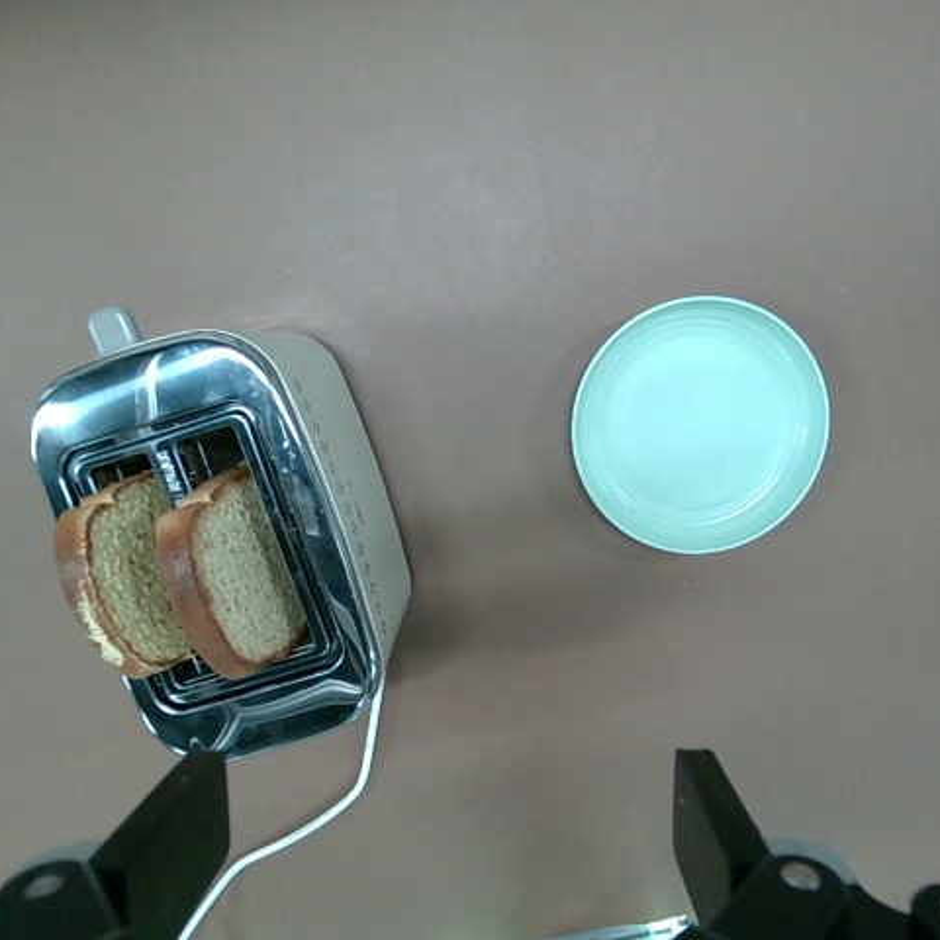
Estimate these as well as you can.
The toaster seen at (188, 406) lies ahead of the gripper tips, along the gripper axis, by 25.7 centimeters.
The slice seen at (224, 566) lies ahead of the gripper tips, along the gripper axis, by 24.0 centimeters.
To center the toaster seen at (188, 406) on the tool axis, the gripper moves 16.1 centimeters left and 7.9 centimeters up.
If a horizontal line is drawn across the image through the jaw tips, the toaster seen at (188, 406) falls above it.
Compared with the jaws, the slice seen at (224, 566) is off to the left.
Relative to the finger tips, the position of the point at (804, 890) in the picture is lower.
